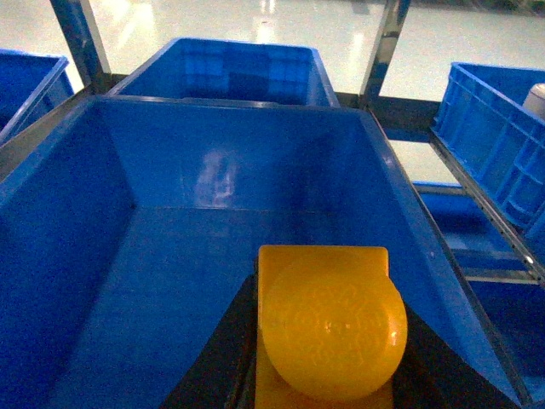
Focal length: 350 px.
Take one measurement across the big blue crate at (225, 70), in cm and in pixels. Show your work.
Physical size: about 33.5 cm
Opposite edges: (141, 66), (326, 76)
Apparent size = sqrt((326 - 141)^2 + (76 - 66)^2) = 185 px
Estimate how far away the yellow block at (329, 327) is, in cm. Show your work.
Physical size: about 2.9 cm
Opposite edges: (259, 327), (406, 327)
Apparent size = 406 - 259 = 147 px
Depth = focal length * physical size / apparent size = 350 * 2.9 / 147 = 6.9 cm
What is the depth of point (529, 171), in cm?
54.8
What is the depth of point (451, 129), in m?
0.80
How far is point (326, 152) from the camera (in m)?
0.47
